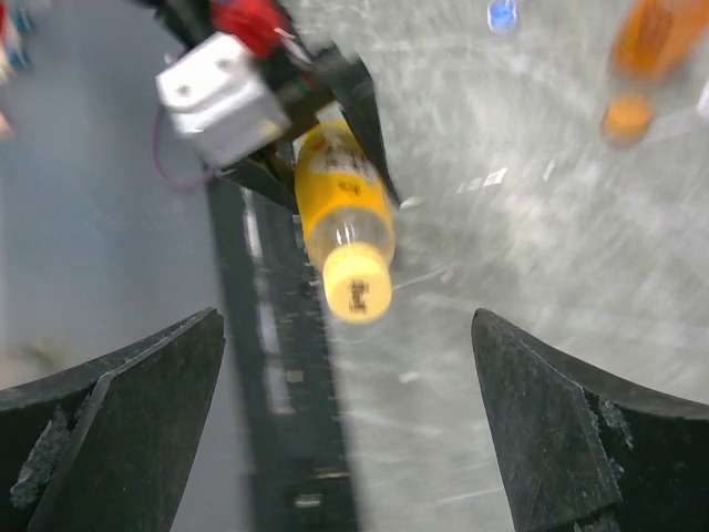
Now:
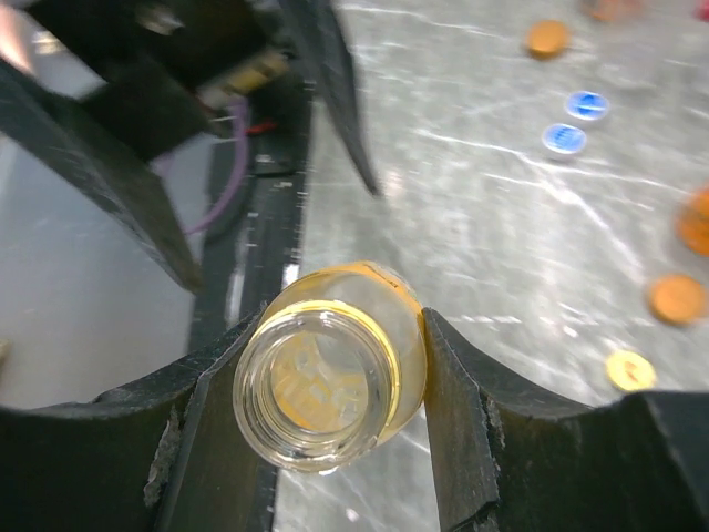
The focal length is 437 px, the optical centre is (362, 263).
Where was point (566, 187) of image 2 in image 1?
[512, 61]
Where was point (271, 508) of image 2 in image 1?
[335, 393]
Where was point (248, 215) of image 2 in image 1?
hidden
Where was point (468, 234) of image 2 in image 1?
[440, 121]
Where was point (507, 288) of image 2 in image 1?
[486, 155]
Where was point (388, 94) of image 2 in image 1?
[339, 22]
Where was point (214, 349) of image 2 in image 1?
on the gripper
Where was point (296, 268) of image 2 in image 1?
hidden
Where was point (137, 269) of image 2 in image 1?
[151, 238]
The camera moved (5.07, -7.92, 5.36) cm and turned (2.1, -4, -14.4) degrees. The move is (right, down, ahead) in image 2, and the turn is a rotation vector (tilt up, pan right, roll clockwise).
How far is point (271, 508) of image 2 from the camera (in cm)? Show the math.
Same point in image 1: (335, 393)
Lens distortion: small
Corrected for the turn = (335, 393) rotated by (-2.1, 4, 14.4) degrees = (331, 403)
Shift in y = 403 − 508 = -105 px
Pixels from centre = 403 − 263 = 140 px
Depth = (focal length × move down − pixels from centre × move ahead) ÷ shift = (437 × (-7.92) − 140 × 5.36) ÷ (-105) = (-3461.04 − 750.4) ÷ (-105) = -4211.44 ÷ (-105) = 40.1 cm
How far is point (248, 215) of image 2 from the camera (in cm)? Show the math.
Same point in image 1: hidden, so can't triangulate
Depth by eye ≈ 48.2 cm
